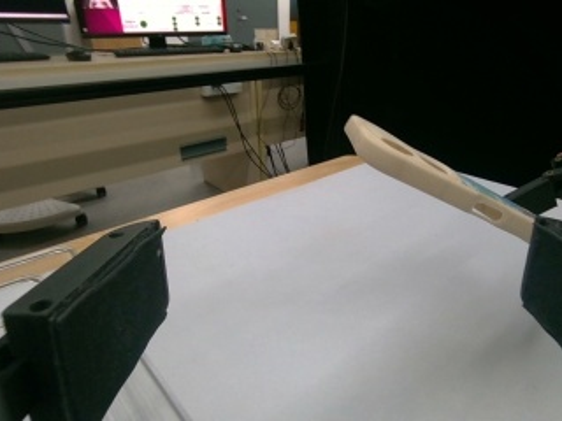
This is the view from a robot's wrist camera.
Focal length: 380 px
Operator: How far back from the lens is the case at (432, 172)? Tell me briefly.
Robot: The case at (432, 172) is at a depth of 0.183 metres.
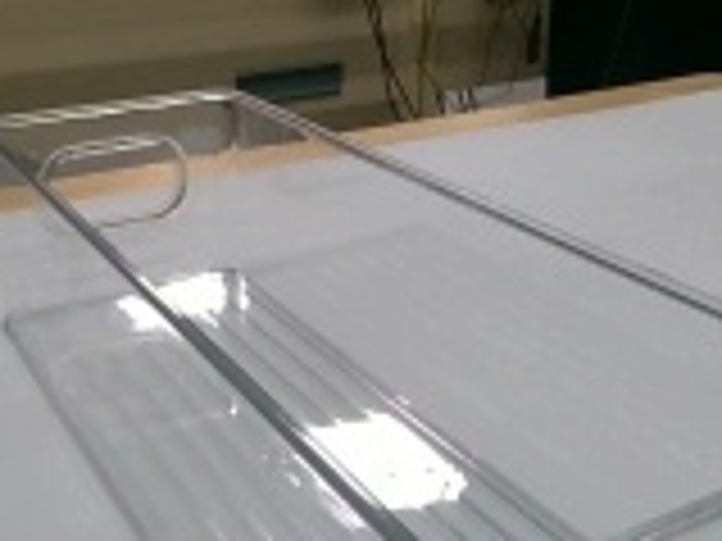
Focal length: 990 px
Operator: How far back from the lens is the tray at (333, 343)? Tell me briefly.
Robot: The tray at (333, 343) is at a depth of 0.328 metres.
